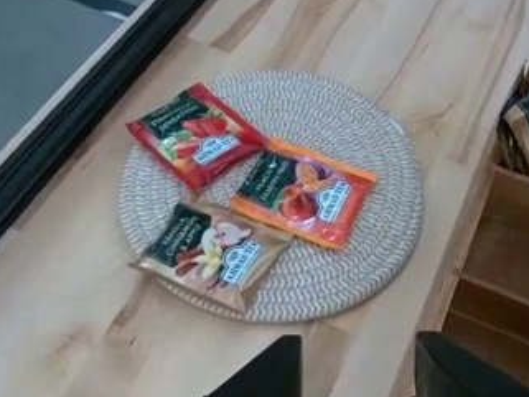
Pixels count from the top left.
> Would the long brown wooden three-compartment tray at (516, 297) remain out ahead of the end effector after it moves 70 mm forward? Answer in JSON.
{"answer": true}
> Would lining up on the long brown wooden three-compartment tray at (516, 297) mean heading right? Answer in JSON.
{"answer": true}
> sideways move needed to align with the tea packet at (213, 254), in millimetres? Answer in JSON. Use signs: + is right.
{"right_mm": -70}
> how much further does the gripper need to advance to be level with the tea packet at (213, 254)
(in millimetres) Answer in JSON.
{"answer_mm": 202}
